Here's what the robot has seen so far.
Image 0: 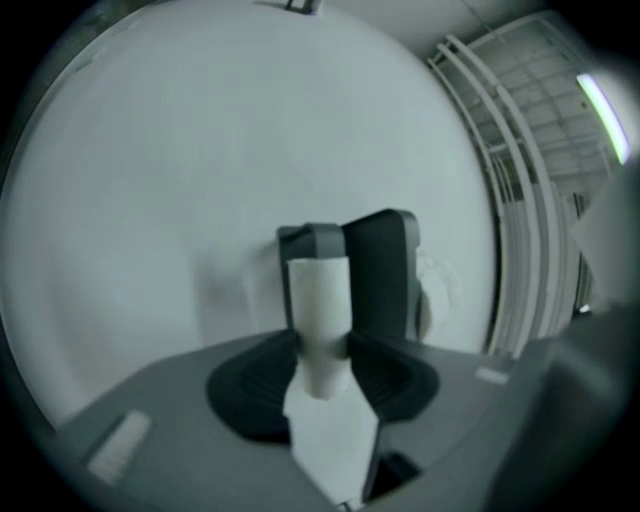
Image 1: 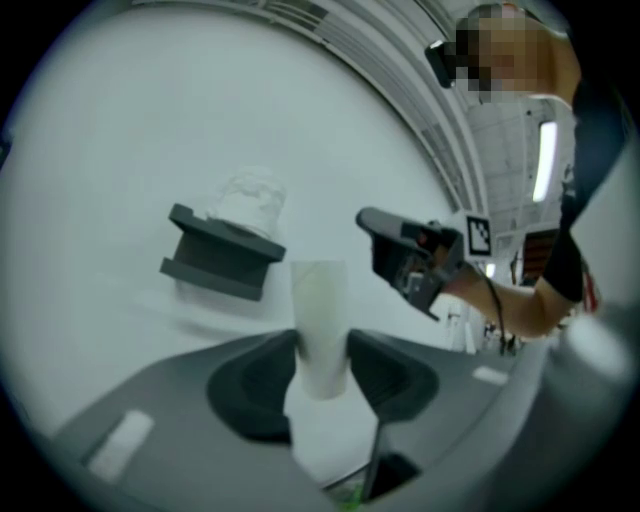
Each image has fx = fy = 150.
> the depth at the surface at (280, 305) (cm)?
29.5
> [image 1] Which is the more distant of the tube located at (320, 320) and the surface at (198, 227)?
surface at (198, 227)
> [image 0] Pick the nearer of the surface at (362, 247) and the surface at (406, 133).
surface at (362, 247)
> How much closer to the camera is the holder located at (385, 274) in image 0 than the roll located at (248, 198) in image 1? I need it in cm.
6.0
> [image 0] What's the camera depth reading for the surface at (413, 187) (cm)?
26.1
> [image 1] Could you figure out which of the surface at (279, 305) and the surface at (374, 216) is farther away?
surface at (279, 305)
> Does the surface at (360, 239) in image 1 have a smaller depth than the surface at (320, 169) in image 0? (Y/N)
N
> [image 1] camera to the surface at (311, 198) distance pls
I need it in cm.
36.2
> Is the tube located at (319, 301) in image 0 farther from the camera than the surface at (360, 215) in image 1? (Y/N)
N
